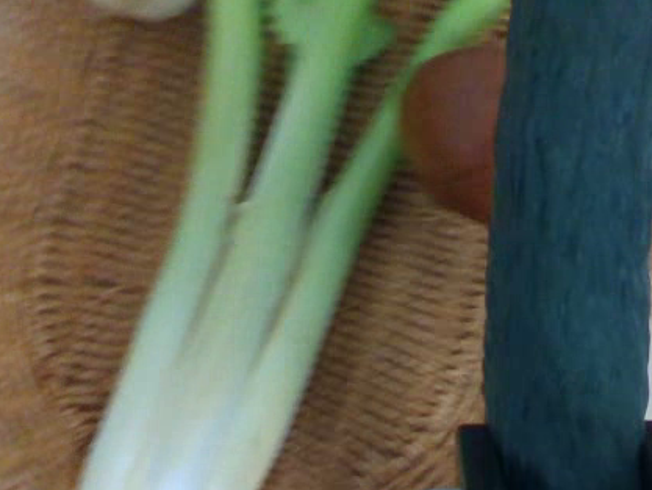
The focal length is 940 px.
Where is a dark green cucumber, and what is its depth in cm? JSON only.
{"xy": [573, 276], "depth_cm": 17.1}
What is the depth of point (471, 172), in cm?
31.4
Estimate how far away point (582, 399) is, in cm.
17.2
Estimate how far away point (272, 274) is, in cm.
33.6
